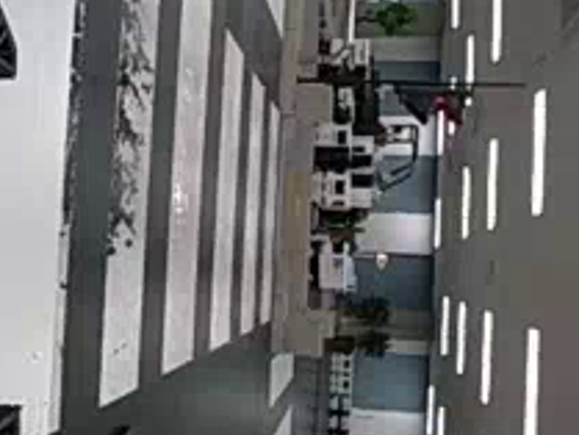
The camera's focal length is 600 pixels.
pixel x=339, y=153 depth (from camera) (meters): 9.3
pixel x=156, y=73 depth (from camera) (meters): 2.9
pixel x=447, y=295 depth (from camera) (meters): 12.4
